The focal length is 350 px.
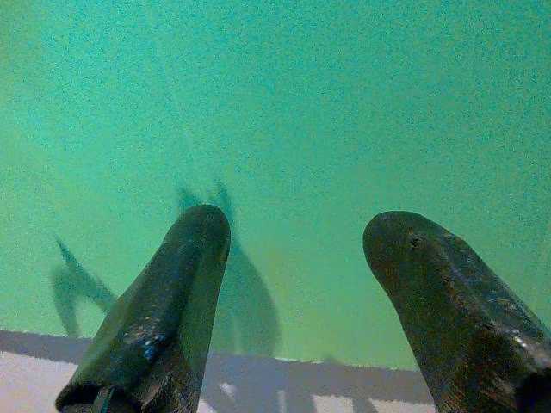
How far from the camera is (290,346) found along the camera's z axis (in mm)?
174

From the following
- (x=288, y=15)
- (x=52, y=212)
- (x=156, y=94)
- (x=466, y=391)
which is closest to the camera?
(x=466, y=391)

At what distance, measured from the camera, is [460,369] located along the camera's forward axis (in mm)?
63

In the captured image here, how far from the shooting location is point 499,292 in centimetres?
6.2

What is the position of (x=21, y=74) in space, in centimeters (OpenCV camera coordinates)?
(-9.7, -4.8, 13.2)

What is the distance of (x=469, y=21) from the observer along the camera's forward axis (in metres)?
0.10

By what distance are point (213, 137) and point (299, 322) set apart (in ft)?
0.31

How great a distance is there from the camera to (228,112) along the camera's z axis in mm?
123

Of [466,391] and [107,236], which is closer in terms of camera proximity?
[466,391]

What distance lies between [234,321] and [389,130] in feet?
0.39

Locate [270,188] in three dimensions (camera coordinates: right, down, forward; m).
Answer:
(-0.002, -0.005, 0.134)

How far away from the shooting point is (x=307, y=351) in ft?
0.57

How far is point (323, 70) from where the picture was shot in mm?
109

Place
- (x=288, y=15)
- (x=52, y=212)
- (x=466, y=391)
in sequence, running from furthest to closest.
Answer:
(x=52, y=212) → (x=288, y=15) → (x=466, y=391)

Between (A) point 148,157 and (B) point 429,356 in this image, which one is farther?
(A) point 148,157

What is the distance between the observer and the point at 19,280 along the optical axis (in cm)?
19.9

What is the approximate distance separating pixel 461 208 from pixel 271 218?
69 mm

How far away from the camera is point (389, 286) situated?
91 millimetres

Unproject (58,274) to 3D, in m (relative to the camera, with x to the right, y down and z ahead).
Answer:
(-0.118, 0.040, 0.188)

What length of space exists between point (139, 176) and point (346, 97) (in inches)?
3.52

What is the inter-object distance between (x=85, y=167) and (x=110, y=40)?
0.06 metres

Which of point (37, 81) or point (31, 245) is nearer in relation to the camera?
point (37, 81)

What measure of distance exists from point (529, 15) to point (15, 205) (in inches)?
8.41
